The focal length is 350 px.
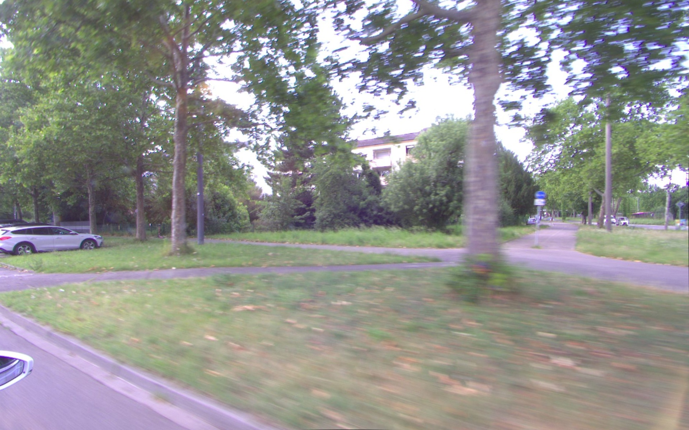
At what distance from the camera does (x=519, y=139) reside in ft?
35.0

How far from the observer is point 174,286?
729 cm

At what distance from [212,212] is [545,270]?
2546 cm

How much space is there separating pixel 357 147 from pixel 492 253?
1036 cm

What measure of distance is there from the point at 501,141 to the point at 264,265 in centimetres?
779

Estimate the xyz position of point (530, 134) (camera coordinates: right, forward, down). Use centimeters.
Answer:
(546, 1035, -245)

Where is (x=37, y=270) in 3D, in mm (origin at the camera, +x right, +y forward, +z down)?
(-9491, 10879, 1464)

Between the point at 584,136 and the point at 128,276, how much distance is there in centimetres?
4077

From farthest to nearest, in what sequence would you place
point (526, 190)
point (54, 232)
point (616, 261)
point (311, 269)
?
1. point (526, 190)
2. point (54, 232)
3. point (616, 261)
4. point (311, 269)

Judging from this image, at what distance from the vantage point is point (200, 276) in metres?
8.91

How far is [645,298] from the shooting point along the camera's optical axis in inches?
255

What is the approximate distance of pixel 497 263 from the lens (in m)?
5.66

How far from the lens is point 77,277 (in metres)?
9.46

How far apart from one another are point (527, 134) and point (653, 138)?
97.7 feet

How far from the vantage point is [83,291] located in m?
6.89

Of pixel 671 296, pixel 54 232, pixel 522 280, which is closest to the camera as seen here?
pixel 522 280

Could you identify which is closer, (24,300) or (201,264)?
(24,300)

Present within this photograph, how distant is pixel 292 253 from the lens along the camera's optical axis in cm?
1472

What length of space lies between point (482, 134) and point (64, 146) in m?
21.5

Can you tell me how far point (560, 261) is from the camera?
1281 cm

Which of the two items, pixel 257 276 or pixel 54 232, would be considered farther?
pixel 54 232

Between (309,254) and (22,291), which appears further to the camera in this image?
(309,254)

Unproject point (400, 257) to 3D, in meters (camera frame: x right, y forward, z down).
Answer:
(2.21, 13.94, 1.35)
